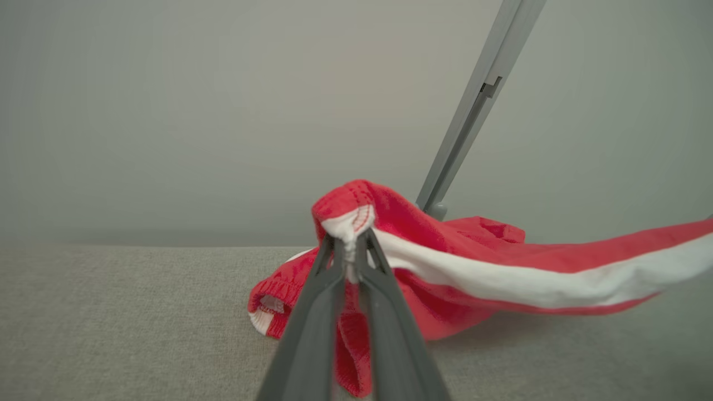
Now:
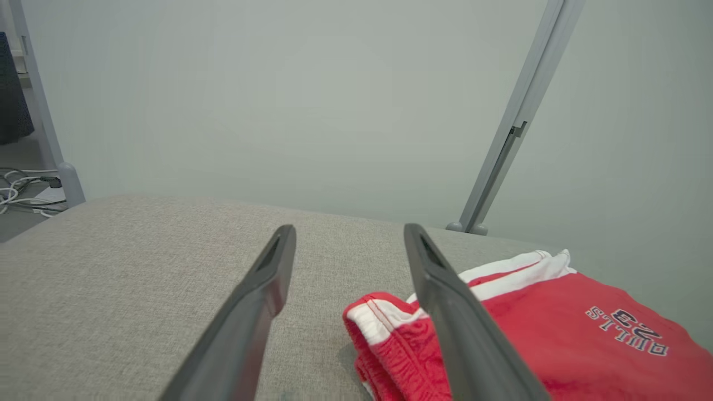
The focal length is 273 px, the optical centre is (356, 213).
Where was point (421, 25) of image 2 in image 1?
out of view
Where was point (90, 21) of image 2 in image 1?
out of view
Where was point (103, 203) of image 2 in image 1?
out of view
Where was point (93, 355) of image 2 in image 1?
out of view
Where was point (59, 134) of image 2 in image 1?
out of view
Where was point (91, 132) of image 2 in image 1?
out of view
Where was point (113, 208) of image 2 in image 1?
out of view
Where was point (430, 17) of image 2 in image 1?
out of view
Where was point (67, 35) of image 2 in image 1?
out of view
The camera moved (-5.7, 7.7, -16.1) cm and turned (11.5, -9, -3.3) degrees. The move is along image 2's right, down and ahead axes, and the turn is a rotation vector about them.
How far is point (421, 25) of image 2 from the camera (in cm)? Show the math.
Match in image 1: out of view, so can't triangulate
Depth by eye: about 49.6 cm
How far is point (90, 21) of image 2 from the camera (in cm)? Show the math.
Match in image 1: out of view, so can't triangulate
Depth by eye: about 47.6 cm
